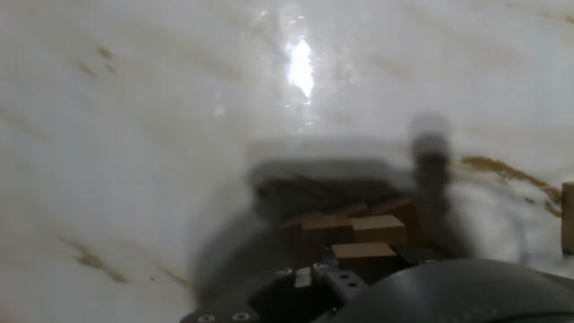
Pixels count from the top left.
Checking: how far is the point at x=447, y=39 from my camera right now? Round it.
11 in, roughly.
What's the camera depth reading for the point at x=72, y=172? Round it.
Roughly 11 in.
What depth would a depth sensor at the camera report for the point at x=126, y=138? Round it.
Around 11 in.
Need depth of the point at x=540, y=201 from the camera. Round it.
The point at x=540, y=201 sits about 12 in away.
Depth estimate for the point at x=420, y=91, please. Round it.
11 in, roughly.
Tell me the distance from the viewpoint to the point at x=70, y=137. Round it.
Roughly 11 in from the viewpoint.
